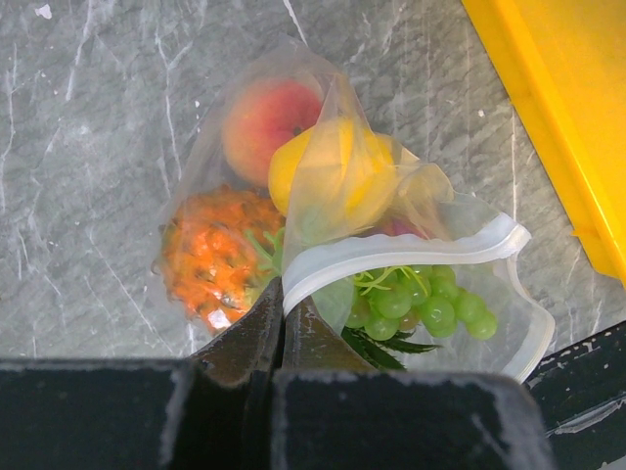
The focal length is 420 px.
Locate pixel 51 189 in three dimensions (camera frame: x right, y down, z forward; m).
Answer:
(-0.211, -0.037, 0.336)

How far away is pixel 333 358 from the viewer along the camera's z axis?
80 millimetres

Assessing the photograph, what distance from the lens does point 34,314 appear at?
34.1 centimetres

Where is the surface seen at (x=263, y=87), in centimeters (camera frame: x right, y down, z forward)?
(-4.0, -11.8, 33.9)

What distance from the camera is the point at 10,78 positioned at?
0.327m

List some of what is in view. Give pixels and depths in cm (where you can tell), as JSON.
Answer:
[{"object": "zipper", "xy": [413, 253]}, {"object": "pineapple", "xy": [213, 255]}, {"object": "grey worktop", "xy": [22, 147], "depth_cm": 33.2}, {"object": "zip-top bag", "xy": [427, 191]}]

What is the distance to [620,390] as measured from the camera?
0.386 metres

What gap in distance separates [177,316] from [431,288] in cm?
21.8

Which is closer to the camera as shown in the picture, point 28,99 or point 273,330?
point 273,330

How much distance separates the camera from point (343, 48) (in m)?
0.347

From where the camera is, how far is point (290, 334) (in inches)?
3.72

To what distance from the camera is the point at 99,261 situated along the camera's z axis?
0.343m

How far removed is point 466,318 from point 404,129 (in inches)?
7.30

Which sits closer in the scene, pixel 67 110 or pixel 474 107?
pixel 67 110

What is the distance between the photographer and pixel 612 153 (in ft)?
1.213

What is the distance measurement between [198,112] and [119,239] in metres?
0.122

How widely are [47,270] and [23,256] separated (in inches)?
0.86

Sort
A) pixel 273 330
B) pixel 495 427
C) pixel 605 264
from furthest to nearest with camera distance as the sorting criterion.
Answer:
pixel 605 264 > pixel 273 330 > pixel 495 427
